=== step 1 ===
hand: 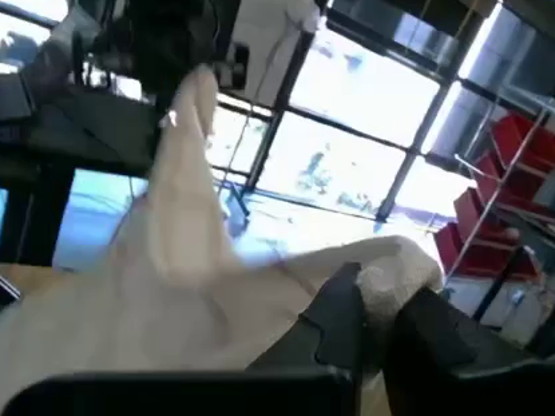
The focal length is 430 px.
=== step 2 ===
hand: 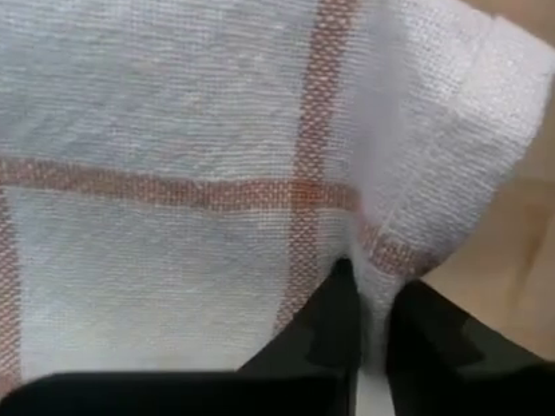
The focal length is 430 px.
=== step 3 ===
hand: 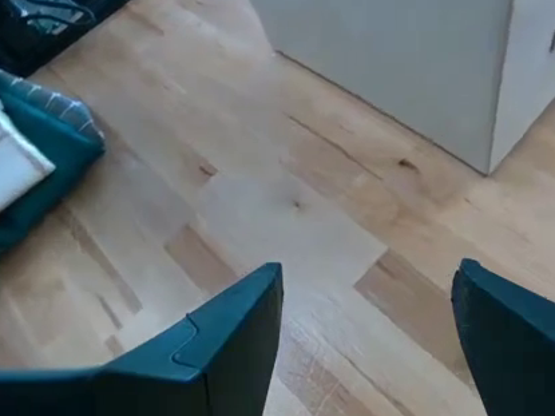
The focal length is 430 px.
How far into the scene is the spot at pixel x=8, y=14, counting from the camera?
Roughly 0.57 meters

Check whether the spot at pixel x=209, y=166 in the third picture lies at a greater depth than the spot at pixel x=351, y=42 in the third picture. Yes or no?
Yes

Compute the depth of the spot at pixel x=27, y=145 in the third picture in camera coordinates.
Roughly 0.44 meters

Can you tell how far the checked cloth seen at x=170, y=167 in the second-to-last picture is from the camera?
Roughly 0.10 meters

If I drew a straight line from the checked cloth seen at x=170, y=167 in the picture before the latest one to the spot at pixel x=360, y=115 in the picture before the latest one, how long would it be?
Roughly 0.04 meters

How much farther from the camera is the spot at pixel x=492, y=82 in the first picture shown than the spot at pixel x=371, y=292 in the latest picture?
3.39 meters

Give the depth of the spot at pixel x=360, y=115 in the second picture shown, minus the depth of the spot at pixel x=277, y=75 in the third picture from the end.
-3.26 meters

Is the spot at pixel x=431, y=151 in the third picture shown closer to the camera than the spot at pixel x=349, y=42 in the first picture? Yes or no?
Yes

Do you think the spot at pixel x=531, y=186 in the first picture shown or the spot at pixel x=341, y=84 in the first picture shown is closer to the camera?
The spot at pixel x=531, y=186 in the first picture shown

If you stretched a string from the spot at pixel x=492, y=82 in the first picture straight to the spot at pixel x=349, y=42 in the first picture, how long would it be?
Roughly 1.40 meters

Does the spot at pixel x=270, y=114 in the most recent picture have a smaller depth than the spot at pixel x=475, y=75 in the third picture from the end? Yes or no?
Yes

